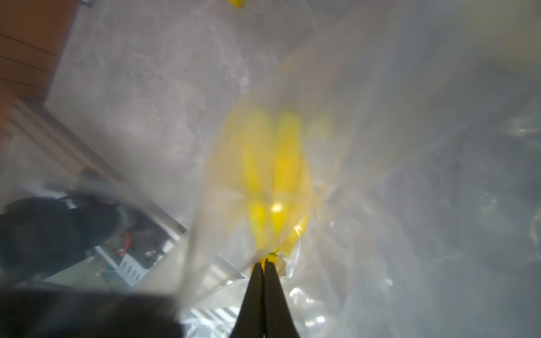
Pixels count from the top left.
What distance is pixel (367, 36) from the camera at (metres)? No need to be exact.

0.24 m

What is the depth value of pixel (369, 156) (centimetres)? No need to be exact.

25 cm

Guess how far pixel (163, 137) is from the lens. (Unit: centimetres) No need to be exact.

31 cm

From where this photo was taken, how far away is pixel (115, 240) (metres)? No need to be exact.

0.34 m

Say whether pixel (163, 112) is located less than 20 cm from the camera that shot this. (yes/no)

No

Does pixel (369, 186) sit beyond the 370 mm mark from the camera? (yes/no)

No

